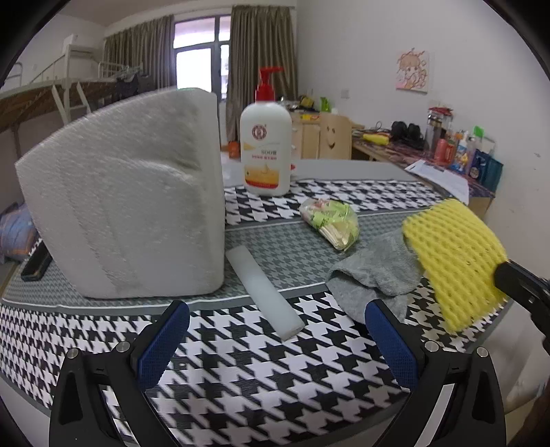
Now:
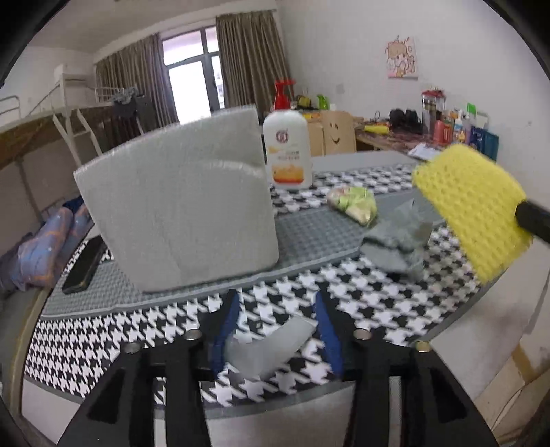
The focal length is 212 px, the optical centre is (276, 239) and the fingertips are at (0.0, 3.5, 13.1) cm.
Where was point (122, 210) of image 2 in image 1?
[51, 207]
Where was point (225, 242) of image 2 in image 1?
[154, 259]
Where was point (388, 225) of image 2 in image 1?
[369, 256]
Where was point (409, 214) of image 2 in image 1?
[397, 246]
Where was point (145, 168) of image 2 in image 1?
[66, 163]
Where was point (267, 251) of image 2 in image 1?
[204, 273]
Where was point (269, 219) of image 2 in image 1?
[206, 236]
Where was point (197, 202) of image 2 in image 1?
[119, 208]
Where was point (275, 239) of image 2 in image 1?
[218, 260]
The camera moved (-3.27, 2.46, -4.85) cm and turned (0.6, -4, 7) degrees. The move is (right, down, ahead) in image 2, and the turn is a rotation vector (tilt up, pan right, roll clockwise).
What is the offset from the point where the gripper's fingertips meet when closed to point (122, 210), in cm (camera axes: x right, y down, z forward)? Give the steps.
Match in image 1: (51, 207)
Lens distortion: too large to triangulate
Estimated depth ~ 15.2 cm
Right of the camera ~ -13.8 cm
Down from the camera ~ -2.6 cm
From the fingertips = (right, down, depth) - fingertips = (-13.8, -2.6, 15.2) - (0.0, 3.5, 13.1) = (-13.8, -6.1, 2.1) cm
Would closing now pinch that exact spot? no
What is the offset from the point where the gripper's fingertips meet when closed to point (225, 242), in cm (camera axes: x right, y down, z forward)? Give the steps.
Match in image 1: (154, 259)
Lens distortion: too large to triangulate
Estimated depth ~ 19.6 cm
Right of the camera = (x - centre x) * depth / focal length = (225 - 276) * 19.6 / 212 = -4.7 cm
Down from the camera = (y - centre y) * depth / focal length = (242 - 239) * 19.6 / 212 = 0.3 cm
From the fingertips = (right, down, depth) - fingertips = (-4.7, 0.3, 19.6) - (0.0, 3.5, 13.1) = (-4.7, -3.2, 6.5) cm
Would closing now pinch that exact spot? no
